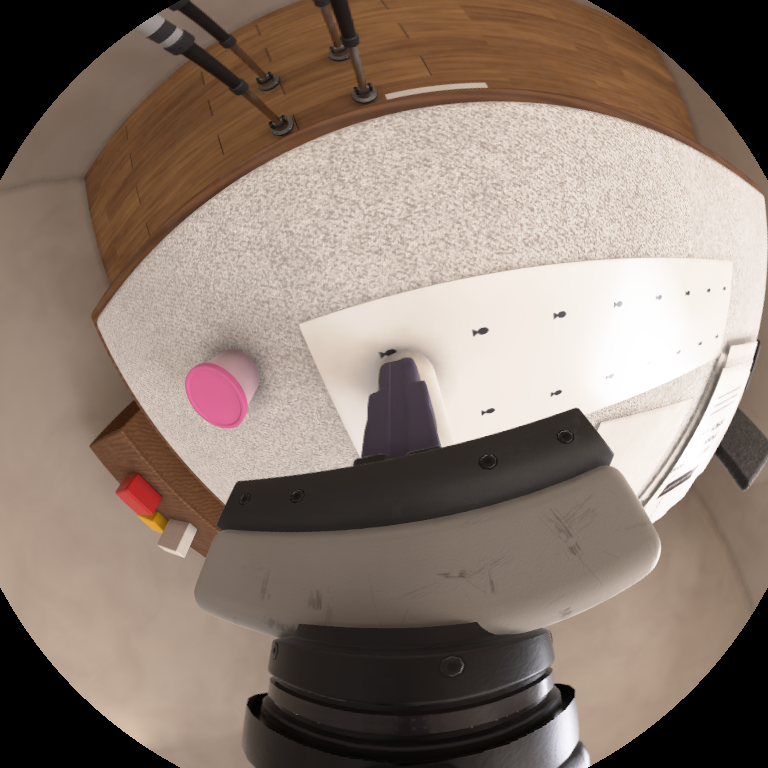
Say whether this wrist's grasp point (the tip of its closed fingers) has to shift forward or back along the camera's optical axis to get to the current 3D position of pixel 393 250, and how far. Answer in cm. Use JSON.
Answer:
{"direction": "forward", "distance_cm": 10.2}

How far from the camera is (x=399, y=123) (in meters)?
0.18

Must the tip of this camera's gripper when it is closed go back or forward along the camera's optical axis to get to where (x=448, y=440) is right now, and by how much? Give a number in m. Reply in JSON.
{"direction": "forward", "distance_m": 0.039}

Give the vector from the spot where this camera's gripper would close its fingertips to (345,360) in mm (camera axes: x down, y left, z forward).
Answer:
(-24, 57, 169)

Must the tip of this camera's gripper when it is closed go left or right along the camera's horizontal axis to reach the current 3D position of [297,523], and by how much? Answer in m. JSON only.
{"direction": "left", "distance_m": 0.031}

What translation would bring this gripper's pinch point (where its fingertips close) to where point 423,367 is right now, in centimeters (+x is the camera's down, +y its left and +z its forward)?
(-1.2, -3.3, 12.6)

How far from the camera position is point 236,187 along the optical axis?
0.684 feet

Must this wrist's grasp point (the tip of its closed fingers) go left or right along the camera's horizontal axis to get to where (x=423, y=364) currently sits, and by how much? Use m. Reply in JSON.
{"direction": "right", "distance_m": 0.034}

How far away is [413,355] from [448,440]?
0.429 ft

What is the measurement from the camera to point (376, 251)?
0.26m

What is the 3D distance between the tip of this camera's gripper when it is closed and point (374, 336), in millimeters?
161

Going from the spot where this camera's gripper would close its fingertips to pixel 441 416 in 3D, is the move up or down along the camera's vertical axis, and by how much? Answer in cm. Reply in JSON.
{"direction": "down", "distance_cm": 3.3}

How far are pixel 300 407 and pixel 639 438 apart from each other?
72.5 cm

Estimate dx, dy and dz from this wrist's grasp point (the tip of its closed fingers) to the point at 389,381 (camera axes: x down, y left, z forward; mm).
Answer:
(4, 7, -24)

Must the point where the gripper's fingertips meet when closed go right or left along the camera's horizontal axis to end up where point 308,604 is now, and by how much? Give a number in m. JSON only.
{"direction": "left", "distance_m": 0.024}

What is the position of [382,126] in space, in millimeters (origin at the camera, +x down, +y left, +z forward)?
(-268, 2, 179)

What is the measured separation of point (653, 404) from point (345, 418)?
63.9 centimetres

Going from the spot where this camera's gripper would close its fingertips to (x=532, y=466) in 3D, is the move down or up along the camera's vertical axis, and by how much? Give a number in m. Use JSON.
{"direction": "down", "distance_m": 0.024}

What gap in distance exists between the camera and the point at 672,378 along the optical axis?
1.023 feet

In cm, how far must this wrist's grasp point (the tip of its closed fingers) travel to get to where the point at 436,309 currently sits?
16.2
